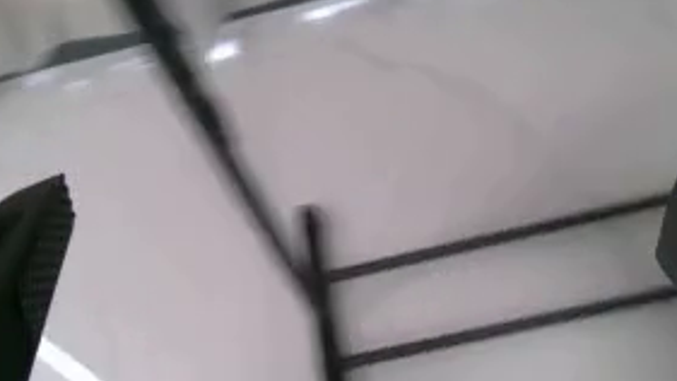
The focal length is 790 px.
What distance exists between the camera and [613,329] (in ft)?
3.56

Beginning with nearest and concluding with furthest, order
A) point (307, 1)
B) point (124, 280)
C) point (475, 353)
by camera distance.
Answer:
1. point (475, 353)
2. point (124, 280)
3. point (307, 1)

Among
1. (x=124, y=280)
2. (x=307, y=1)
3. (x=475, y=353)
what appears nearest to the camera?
(x=475, y=353)

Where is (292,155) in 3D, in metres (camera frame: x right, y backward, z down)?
(-0.080, -1.349, -0.058)

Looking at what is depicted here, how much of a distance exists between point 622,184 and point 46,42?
109.7 cm

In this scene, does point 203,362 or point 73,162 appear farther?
point 73,162

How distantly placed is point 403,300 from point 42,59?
2.933 feet

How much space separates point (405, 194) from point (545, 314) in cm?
29.2

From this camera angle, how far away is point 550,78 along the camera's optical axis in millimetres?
1334

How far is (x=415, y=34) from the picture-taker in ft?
4.72

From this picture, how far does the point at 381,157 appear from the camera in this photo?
1310 mm

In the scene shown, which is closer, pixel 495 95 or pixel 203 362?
pixel 203 362

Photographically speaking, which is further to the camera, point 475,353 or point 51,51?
point 51,51

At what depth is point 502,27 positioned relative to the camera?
1.41 meters

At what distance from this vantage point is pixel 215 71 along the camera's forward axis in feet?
4.87

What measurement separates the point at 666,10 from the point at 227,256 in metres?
0.85

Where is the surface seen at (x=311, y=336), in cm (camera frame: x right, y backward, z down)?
(-4.0, -115.5, 21.8)

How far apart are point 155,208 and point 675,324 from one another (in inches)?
32.69

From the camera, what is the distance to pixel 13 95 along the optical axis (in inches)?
60.95

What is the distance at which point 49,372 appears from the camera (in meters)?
1.20

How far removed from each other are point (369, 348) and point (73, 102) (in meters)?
0.78

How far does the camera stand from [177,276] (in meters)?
1.26

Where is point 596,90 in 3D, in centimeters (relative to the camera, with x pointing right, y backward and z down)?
(41.9, -130.4, -16.2)
